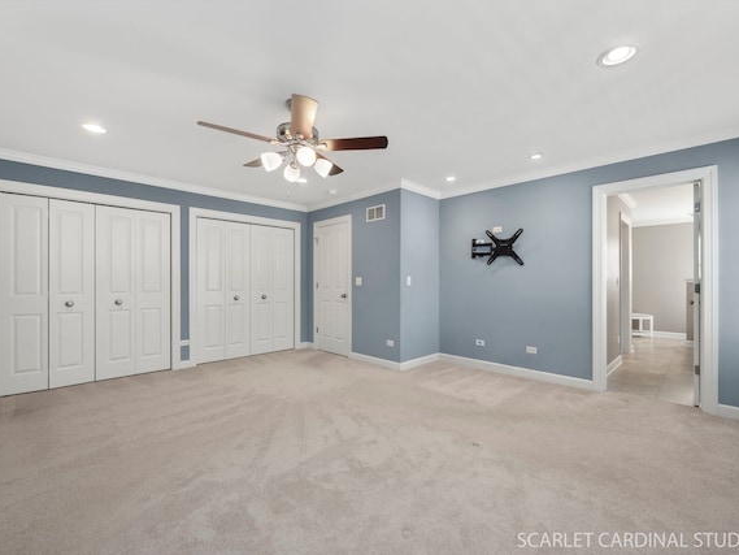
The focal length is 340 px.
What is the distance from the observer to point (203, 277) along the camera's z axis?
5.10 m

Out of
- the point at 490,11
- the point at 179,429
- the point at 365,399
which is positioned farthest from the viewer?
the point at 365,399

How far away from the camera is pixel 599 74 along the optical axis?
2279 mm

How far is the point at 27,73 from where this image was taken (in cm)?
225

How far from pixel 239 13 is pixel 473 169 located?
3215 millimetres

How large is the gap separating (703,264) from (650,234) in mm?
5540

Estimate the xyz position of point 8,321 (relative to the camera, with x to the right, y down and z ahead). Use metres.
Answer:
(-3.89, 0.48, 3.68)

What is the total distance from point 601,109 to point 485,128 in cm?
89

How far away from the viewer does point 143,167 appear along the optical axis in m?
4.17

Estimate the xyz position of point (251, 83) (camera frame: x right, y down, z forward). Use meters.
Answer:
(-0.81, -1.33, 2.36)

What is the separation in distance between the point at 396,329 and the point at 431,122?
108 inches

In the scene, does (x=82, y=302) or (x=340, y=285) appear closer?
(x=82, y=302)

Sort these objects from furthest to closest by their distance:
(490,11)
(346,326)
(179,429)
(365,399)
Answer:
(346,326)
(365,399)
(179,429)
(490,11)

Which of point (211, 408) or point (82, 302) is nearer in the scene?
point (211, 408)

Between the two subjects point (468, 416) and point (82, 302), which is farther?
point (82, 302)

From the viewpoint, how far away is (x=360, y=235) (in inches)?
212

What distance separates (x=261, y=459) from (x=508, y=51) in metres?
3.08

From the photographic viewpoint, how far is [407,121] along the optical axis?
295 centimetres

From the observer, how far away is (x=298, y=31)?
1.87 metres

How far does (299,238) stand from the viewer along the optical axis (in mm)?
6237

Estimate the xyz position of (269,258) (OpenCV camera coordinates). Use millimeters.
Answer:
(-1710, -328, 5853)

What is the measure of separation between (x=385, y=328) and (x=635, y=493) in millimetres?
3276

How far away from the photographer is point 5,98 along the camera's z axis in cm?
256
